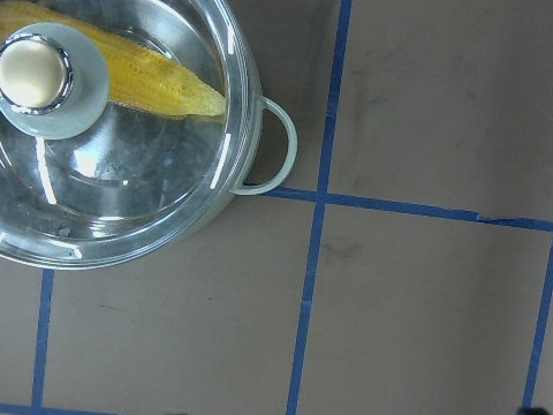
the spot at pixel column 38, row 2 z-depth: 420 millimetres
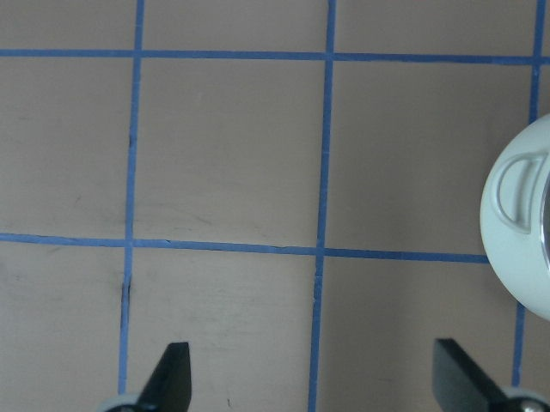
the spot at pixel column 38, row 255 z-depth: 509 millimetres
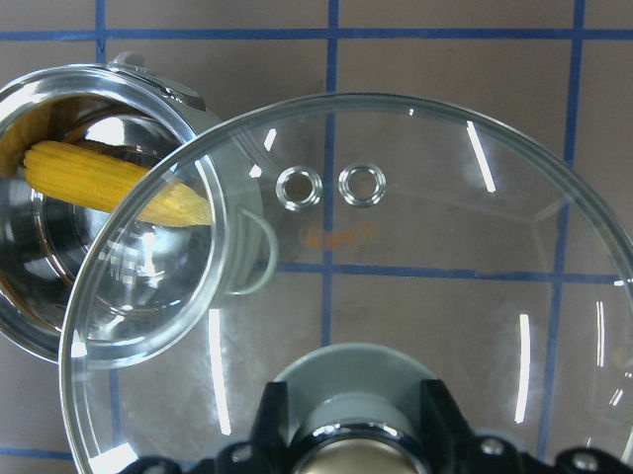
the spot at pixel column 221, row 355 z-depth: 263 millimetres
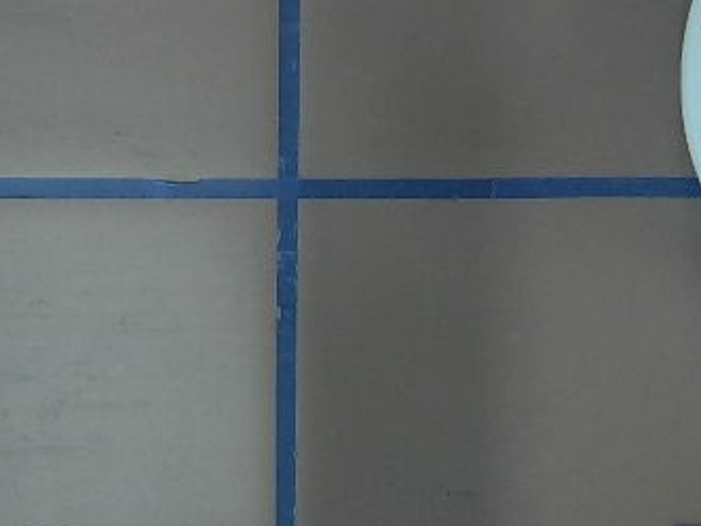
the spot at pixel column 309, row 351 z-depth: 479 millimetres
